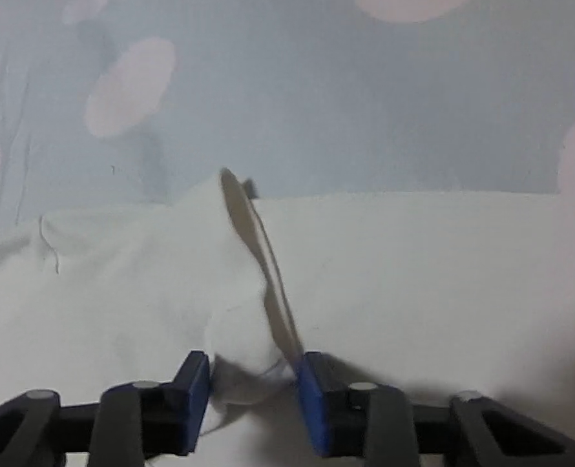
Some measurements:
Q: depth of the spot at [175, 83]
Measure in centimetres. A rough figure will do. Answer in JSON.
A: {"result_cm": 25}
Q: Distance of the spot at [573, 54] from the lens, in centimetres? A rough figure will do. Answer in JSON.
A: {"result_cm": 17}
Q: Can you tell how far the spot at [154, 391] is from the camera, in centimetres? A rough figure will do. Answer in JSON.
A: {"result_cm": 10}
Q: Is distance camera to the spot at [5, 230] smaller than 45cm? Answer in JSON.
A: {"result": true}
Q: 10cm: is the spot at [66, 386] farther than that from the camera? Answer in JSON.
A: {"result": true}
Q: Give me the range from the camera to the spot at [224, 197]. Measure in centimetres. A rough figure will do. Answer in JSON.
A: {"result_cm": 20}
